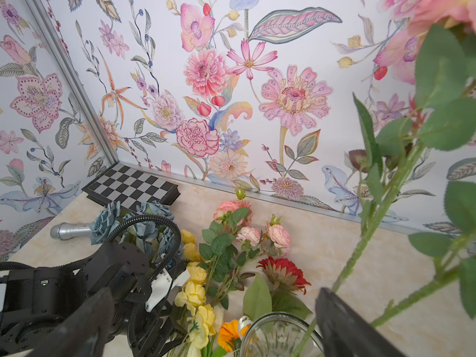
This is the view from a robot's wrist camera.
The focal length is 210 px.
up-down alignment to the vase near (272, 338), tool frame:
184 mm down.
gripper lateral delta to the vase near (272, 338):
70 mm to the right.
forward end effector travel left to the vase near (272, 338):
89 mm.
range to the red bloom near (285, 276):
427 mm.
